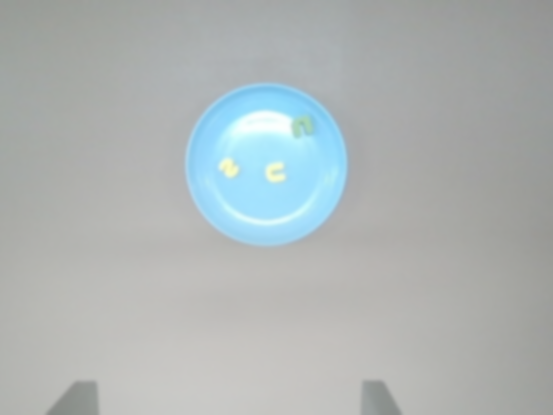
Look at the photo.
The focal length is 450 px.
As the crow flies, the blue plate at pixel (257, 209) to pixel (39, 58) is 33.0 cm.
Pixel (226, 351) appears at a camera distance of 60.8 cm.
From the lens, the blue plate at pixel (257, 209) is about 57.3 cm away.
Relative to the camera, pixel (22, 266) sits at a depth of 58.4 cm.
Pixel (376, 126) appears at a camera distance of 57.1 cm.
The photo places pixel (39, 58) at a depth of 54.7 cm.
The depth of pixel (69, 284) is 58.9 cm.
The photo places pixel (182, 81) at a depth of 55.6 cm.
